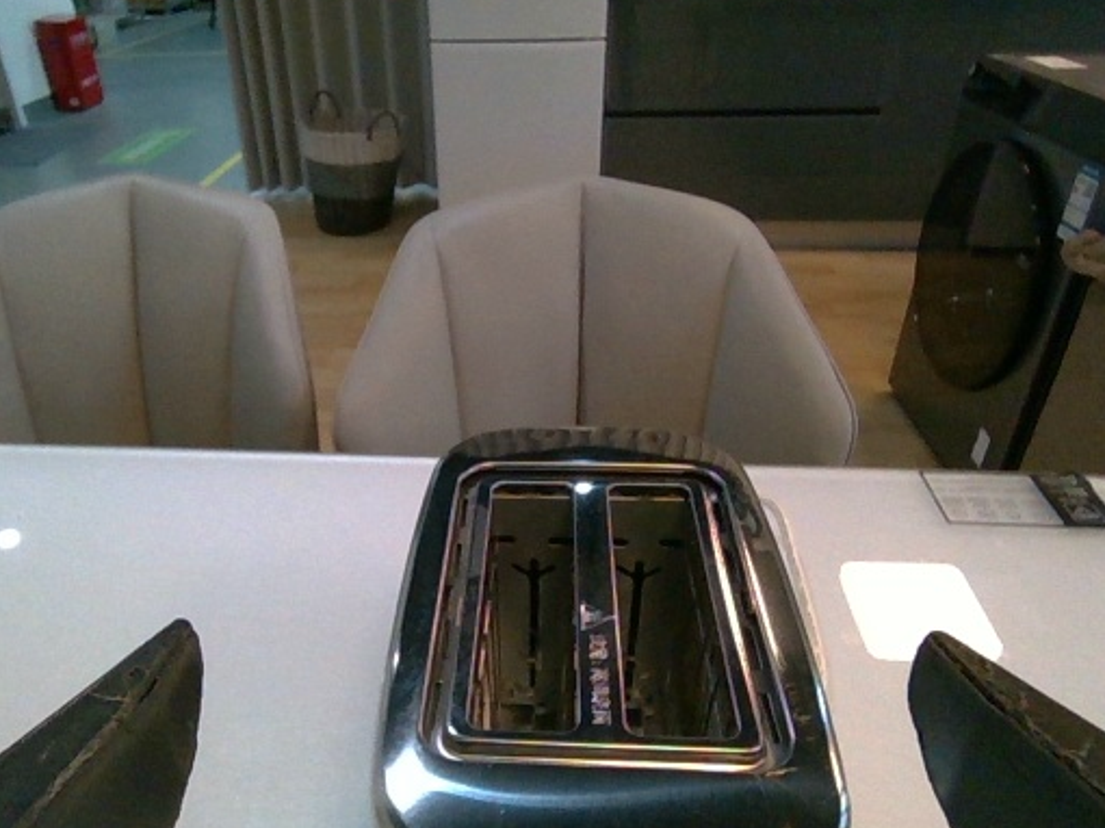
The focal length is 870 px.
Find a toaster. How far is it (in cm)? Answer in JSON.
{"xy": [609, 790], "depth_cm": 26.1}
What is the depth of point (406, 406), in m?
0.842
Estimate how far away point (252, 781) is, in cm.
49.3
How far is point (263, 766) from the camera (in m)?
0.501
